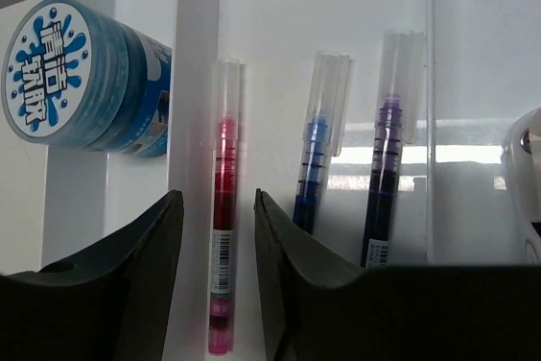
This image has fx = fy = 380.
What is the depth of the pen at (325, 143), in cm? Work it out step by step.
Real size ≈ 1.6 cm
Opposite edges: (303, 140), (339, 146)
Size in the image = √((339 - 303)² + (146 - 140)²) = 36 px
Distance from the camera = focal length × real size / size in the image = 380 × 1.6 / 36 = 16.9 cm
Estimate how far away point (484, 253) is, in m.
0.134
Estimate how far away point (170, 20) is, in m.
0.218
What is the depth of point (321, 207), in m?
0.164
